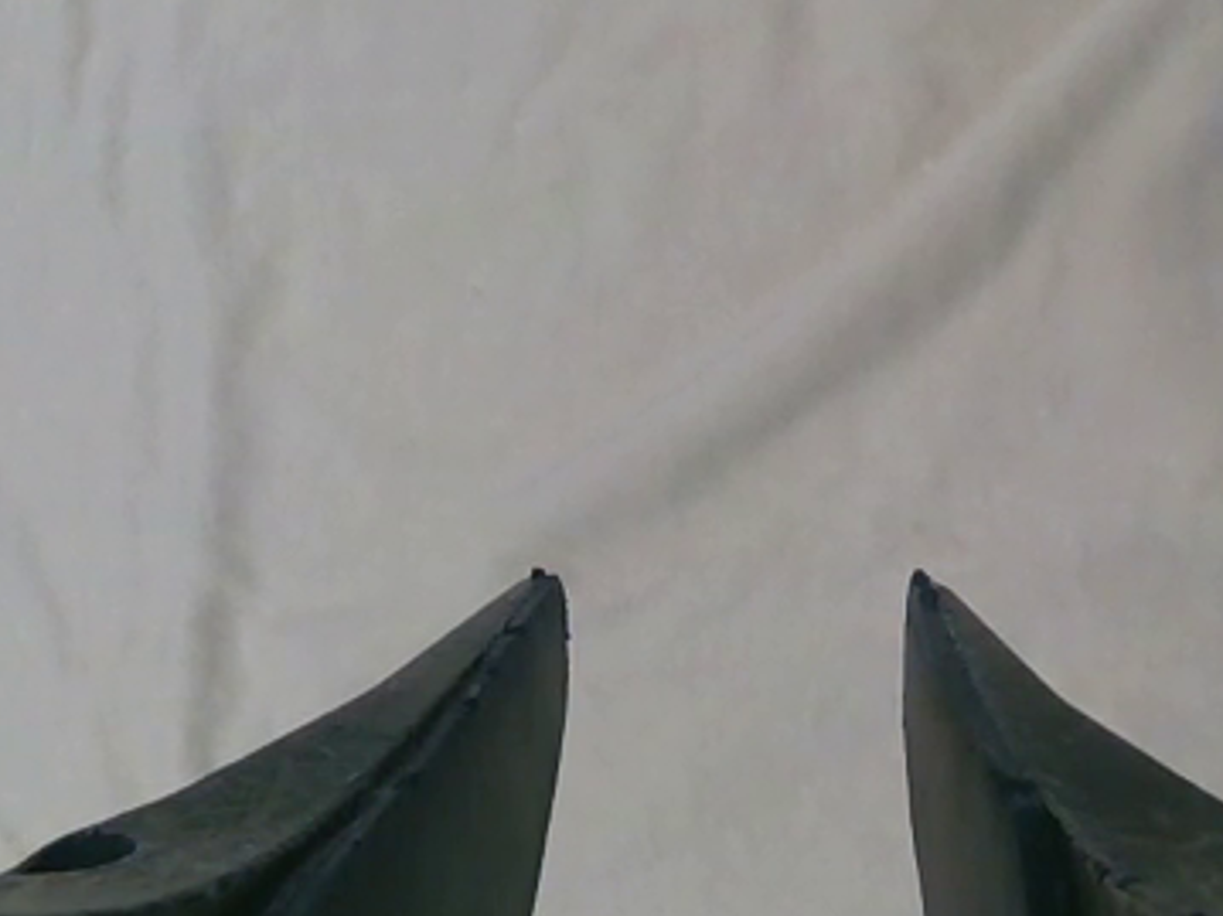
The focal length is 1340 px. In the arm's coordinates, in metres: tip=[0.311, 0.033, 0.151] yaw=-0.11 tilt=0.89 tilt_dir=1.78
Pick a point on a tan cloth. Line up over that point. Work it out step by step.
Tan cloth: at (1153, 137)
Spot straight below the gripper: (1007, 502)
Gap right in the picture ~ 0.029 m
Gap up in the picture ~ 0.074 m
Picture right, in the arm's axes = (cos(yaw), sin(yaw)) = (cos(-0.11), sin(-0.11)) = (0.994, -0.110)
Picture up, in the arm's axes = (-sin(yaw), cos(yaw)) = (0.110, 0.994)
Move = gap right * picture right + gap up * picture up = 0.029 * (0.994, -0.110) + 0.074 * (0.110, 0.994) = (0.037, 0.070) m
New position = tip + move = (0.311, 0.033) + (0.037, 0.070) = (0.348, 0.103) m
Length of the move = sqrt(0.037**2 + 0.070**2) = 0.079 m
Already lined up (within 0.02 m)? 0.079 >= 0.02, so no
